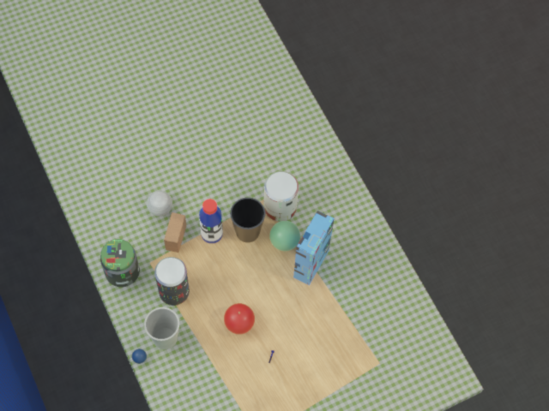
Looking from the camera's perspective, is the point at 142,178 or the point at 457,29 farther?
the point at 457,29

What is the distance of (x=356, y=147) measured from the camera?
11.068ft

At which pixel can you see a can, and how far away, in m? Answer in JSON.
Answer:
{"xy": [280, 196], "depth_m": 2.275}

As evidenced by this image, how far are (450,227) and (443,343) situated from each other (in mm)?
1045

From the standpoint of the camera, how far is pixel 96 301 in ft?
10.27

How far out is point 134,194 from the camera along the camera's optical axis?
2.39 metres

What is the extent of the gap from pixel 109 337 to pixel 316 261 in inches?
41.36

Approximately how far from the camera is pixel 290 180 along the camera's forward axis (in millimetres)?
2293

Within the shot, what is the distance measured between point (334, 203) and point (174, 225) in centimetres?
36.8

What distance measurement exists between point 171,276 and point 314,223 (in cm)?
31.1

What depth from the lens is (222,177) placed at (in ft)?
7.93

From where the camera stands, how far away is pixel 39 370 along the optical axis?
3.04 m

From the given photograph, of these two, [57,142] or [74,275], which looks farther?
[74,275]

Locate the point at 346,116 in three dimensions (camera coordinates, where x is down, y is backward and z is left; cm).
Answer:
(-28.9, -342.3, -23.1)

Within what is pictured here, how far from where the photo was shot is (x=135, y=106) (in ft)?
8.17

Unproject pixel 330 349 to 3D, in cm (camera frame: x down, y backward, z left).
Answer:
(30.5, -224.5, -11.9)

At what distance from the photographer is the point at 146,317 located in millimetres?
2170
